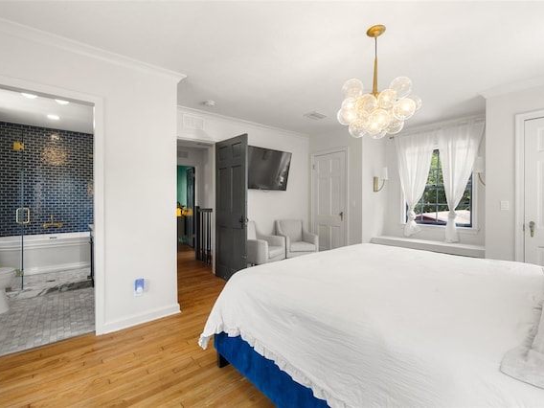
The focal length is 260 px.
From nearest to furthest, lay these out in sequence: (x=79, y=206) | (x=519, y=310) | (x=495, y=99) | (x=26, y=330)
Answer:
(x=519, y=310) → (x=26, y=330) → (x=495, y=99) → (x=79, y=206)

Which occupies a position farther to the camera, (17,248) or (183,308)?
(17,248)

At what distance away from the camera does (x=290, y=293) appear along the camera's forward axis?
4.83 feet

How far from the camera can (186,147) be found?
5.87 metres

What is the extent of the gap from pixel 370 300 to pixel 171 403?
1.38 metres

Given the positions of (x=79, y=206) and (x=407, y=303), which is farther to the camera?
(x=79, y=206)

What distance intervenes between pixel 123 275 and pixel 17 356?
907 millimetres

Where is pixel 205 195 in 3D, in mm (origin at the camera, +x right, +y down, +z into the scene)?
(-1444, -176, 5580)

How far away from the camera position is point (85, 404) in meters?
1.59

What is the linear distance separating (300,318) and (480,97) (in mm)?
3828

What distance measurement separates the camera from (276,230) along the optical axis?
4.98m

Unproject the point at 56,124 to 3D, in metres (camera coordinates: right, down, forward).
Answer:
(-3.78, -1.41, 4.52)

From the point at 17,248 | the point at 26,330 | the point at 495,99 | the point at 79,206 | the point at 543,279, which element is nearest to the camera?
the point at 543,279

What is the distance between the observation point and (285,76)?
9.43ft

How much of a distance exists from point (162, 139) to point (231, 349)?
2191mm

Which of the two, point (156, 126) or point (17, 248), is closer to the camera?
point (156, 126)

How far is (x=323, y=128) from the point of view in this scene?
16.4ft

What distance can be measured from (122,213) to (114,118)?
93 cm

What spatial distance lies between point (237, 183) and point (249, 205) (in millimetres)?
1023

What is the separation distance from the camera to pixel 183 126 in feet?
12.6

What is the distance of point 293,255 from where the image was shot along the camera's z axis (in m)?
4.48

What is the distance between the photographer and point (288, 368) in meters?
1.33

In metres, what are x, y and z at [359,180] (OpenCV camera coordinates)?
(1.59, -0.43, 4.69)
